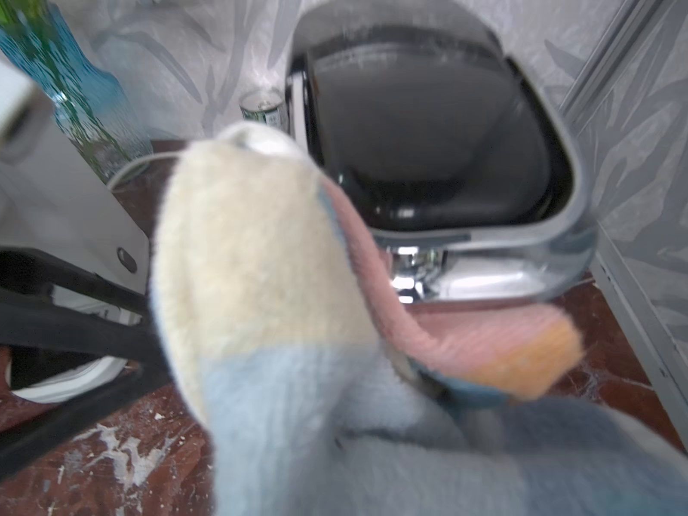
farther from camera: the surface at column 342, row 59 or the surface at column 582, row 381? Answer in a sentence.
In terms of distance to the camera, between the surface at column 342, row 59 and the surface at column 582, row 381 the larger belongs to the surface at column 582, row 381.
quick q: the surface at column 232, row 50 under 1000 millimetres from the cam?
Yes
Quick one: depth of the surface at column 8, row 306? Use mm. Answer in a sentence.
The depth at the surface at column 8, row 306 is 75 millimetres.
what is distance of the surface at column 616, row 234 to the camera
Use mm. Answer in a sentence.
The camera is separated from the surface at column 616, row 234 by 456 millimetres.
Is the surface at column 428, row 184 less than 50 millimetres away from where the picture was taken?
No
